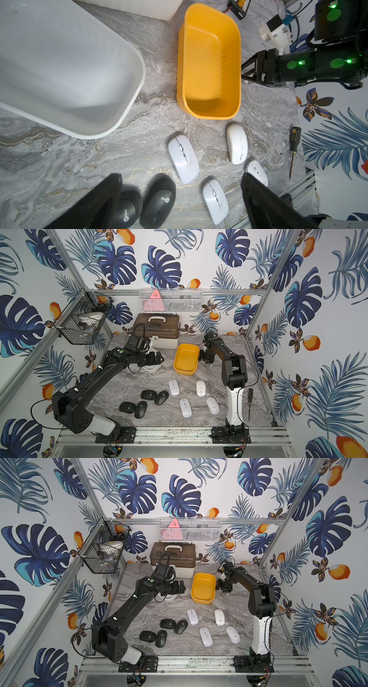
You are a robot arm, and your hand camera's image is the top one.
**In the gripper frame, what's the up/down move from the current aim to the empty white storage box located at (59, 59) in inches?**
Up: 2.3 inches.

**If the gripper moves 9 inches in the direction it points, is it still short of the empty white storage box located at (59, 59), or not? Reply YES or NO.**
NO.

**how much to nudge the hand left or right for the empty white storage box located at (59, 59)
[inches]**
Left: 8.6 inches.

